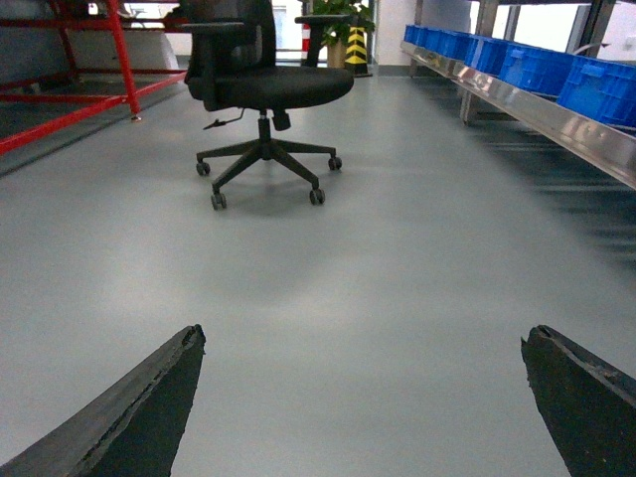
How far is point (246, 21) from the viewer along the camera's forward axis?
1557 millimetres

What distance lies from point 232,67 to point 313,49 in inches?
14.70

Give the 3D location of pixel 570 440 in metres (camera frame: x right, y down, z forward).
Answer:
(0.052, 0.041, 0.083)

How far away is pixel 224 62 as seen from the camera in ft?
4.961

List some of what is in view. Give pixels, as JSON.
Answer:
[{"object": "grey floor", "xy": [378, 278]}]

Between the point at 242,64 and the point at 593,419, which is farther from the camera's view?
the point at 242,64

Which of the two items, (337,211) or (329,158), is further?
(329,158)

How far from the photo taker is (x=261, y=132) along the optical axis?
164.5 centimetres

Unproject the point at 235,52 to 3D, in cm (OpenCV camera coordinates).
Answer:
(-34.9, -75.9, 154.2)

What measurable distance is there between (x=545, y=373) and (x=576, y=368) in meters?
0.011

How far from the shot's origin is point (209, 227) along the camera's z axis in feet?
4.496

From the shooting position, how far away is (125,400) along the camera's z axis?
0.241 ft

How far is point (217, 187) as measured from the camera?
4.882 ft

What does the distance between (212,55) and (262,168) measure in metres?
0.643

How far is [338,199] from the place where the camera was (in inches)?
61.71

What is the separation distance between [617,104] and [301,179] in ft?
3.684

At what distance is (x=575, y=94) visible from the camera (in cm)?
130.1
